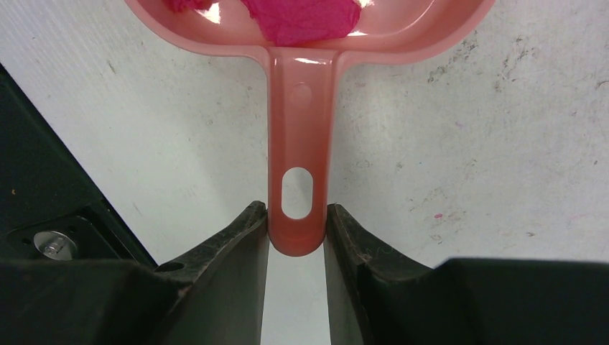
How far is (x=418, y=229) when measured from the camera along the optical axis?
0.741ft

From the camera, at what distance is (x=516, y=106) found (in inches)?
7.02

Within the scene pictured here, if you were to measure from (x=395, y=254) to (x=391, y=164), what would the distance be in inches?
4.75

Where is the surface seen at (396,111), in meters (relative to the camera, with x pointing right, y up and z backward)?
(0.054, 0.035, -0.180)

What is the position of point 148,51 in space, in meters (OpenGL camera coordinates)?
(-0.081, 0.064, -0.163)

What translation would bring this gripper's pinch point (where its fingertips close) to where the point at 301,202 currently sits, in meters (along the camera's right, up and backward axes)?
(0.003, -0.001, -0.049)

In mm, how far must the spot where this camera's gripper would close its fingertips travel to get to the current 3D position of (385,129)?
77

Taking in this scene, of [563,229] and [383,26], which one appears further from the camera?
[563,229]

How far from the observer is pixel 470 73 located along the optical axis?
16.9 centimetres

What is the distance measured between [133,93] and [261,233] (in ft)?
0.379

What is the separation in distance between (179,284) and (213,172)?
0.159m

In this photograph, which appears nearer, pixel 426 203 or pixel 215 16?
pixel 215 16

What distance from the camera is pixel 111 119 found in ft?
0.601

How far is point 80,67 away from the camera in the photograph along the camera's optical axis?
16.8 cm

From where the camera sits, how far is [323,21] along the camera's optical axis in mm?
128

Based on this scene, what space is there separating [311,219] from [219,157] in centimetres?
8.8

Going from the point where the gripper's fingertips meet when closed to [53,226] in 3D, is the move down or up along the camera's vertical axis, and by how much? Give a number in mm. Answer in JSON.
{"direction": "down", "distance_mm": 21}

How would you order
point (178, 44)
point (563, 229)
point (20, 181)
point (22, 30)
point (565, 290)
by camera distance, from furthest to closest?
point (563, 229), point (20, 181), point (22, 30), point (178, 44), point (565, 290)

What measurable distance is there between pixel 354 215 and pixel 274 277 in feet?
0.284

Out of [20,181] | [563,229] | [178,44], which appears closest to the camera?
[178,44]

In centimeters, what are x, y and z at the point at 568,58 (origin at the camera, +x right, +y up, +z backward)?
(14.2, 6.1, -16.5)

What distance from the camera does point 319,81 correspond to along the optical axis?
11.4cm

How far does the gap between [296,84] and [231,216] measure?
0.434ft

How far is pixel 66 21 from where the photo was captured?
15.6cm

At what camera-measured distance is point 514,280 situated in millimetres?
32

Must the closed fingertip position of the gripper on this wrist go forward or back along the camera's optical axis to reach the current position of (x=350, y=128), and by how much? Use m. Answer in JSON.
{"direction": "forward", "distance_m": 0.036}

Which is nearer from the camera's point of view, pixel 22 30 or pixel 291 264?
pixel 22 30
